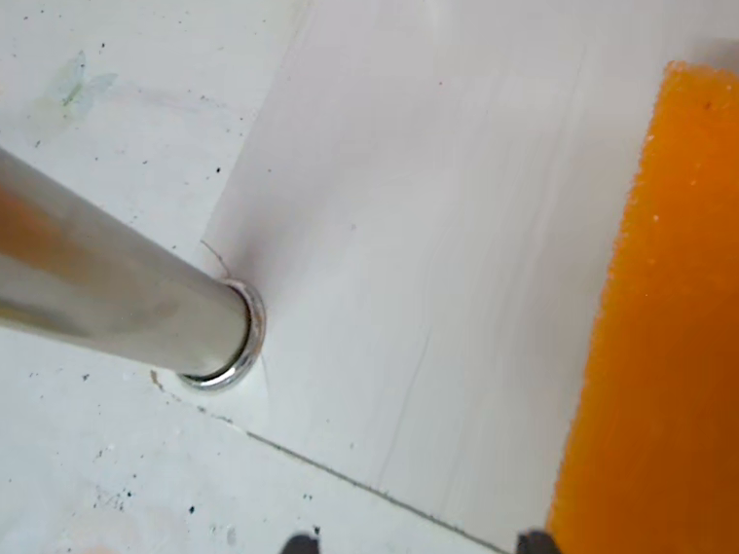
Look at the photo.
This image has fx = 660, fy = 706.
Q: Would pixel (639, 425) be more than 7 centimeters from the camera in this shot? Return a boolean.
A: True
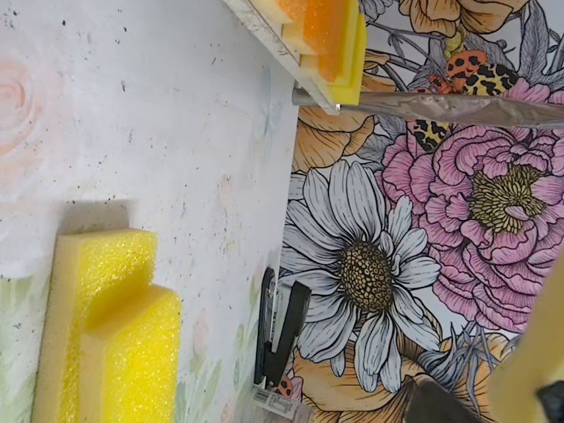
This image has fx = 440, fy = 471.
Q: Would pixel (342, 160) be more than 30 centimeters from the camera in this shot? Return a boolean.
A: True
